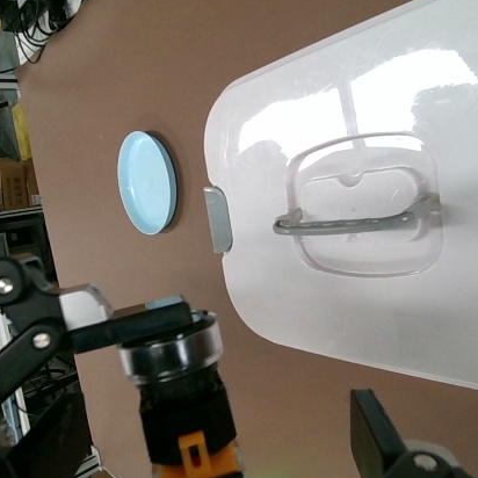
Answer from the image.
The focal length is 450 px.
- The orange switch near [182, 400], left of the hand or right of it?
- Left.
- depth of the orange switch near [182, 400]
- 151mm.
